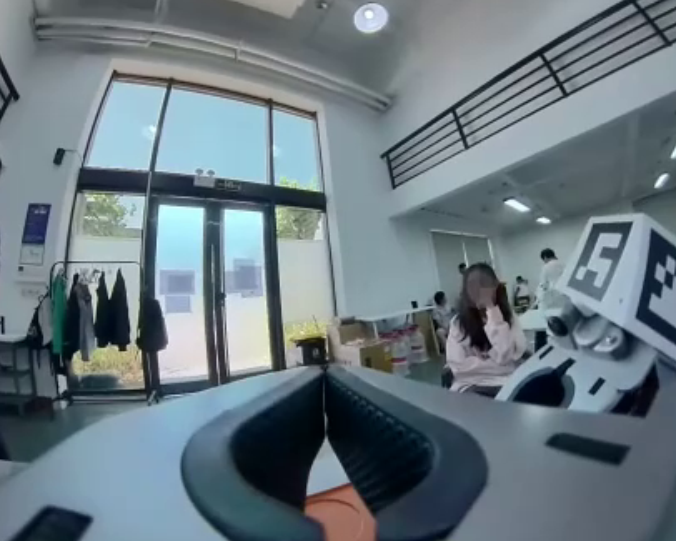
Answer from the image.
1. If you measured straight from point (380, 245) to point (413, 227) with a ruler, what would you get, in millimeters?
about 980 mm
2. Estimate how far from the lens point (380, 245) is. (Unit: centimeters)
about 402.2 cm
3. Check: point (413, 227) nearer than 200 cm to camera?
no
